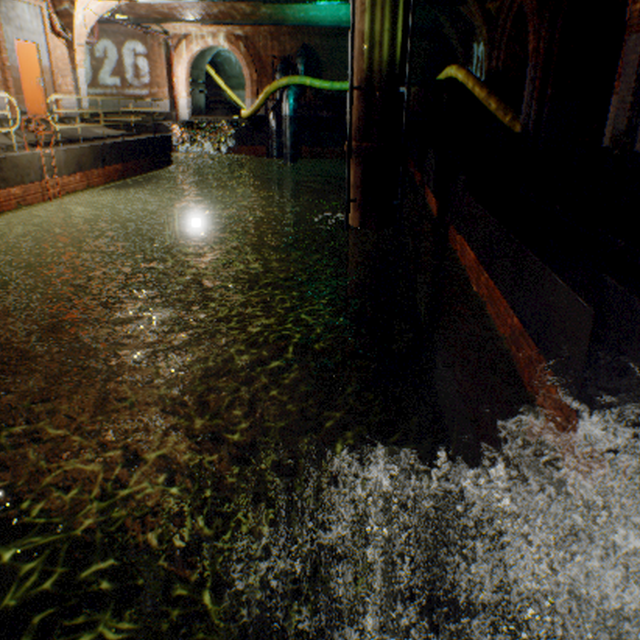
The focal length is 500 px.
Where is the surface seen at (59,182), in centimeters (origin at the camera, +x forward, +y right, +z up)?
(1331, -685, 366)

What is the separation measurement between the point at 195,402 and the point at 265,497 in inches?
146

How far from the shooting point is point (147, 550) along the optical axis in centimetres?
815

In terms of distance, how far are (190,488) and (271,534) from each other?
1977 mm

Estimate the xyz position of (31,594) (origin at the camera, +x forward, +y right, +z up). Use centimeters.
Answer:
(747, -407, -387)

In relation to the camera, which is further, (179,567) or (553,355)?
(179,567)

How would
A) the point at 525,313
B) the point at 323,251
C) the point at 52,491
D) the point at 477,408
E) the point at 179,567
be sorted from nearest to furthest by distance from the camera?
the point at 525,313 < the point at 477,408 < the point at 179,567 < the point at 52,491 < the point at 323,251

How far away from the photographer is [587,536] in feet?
11.0

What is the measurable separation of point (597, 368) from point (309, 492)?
2.02m

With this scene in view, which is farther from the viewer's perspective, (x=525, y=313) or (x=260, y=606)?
(x=260, y=606)

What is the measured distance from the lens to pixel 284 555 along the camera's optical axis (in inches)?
308

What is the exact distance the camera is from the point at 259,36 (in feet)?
80.3

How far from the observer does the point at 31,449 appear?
32.6ft

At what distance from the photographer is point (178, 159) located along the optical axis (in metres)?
25.2

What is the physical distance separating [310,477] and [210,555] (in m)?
2.16

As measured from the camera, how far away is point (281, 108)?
74.1ft

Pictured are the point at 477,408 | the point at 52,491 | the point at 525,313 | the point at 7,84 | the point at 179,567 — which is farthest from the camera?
the point at 7,84

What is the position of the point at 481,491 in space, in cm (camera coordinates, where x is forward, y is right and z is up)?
(629, 204, -213)

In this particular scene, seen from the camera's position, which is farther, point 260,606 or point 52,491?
point 52,491

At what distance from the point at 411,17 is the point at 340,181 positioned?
53.1ft

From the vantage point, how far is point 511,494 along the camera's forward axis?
3.38 m

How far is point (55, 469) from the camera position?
960 cm

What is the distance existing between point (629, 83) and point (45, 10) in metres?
16.7
